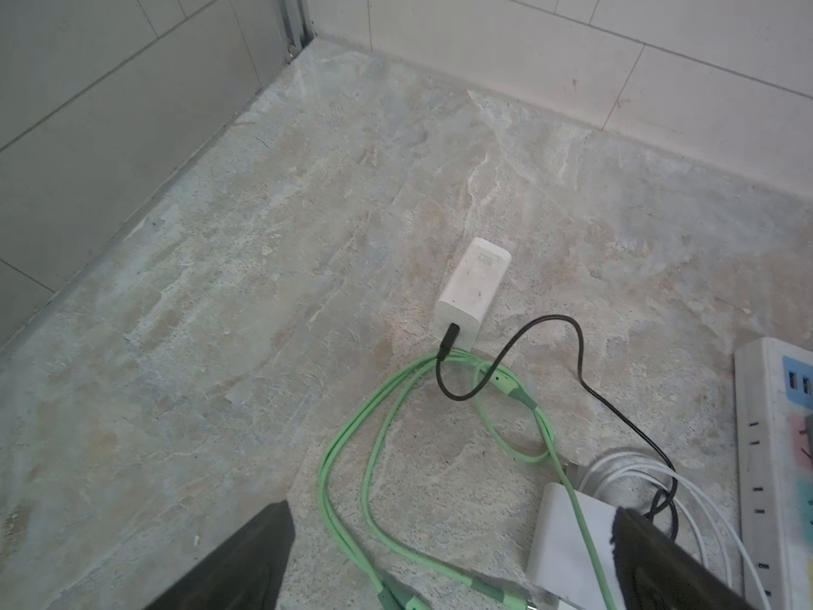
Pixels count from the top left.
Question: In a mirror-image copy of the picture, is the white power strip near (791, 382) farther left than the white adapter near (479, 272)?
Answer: yes

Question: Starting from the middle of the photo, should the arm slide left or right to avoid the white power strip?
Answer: left

